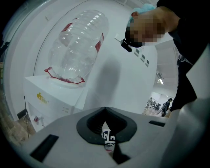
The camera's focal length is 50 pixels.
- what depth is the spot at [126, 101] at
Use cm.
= 53.3
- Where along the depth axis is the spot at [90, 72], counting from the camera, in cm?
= 39.7
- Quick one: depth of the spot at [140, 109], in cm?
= 64.9
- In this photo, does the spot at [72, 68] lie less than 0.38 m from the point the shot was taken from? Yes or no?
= yes
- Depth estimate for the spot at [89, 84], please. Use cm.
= 40.7
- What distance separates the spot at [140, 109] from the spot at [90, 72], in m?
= 0.901
